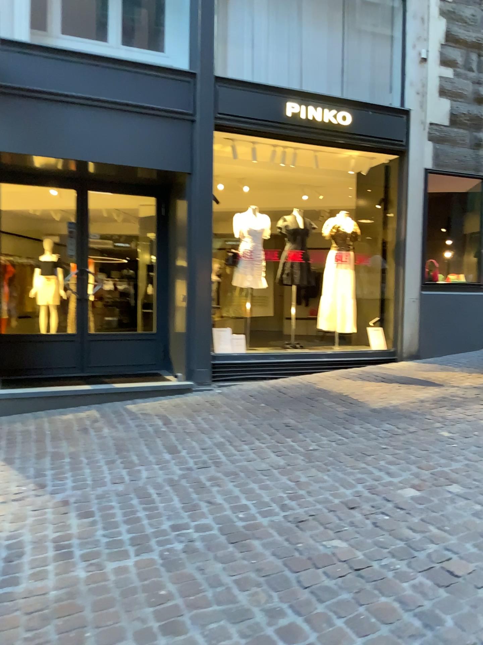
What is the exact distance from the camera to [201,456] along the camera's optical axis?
3.52 metres

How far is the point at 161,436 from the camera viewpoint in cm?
402

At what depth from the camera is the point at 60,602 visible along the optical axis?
1936 mm

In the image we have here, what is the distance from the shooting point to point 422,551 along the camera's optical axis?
2141mm

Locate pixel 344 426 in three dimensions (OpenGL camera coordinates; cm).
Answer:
(79, -83, -405)

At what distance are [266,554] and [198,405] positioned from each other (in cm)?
280

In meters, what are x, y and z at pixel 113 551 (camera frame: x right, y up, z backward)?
(-0.54, -1.00, -2.28)

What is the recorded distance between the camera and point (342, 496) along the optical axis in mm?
2754

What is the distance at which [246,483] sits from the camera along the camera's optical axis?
2992mm

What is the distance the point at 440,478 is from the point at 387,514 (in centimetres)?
53

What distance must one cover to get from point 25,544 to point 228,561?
3.06 ft

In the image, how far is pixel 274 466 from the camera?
3.26 metres

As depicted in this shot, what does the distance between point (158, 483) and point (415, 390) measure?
2.83 metres

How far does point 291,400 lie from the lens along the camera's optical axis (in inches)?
195

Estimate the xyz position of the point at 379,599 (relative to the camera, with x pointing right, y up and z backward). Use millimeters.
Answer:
(480, -978, -1847)

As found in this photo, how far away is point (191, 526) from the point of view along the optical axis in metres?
2.48
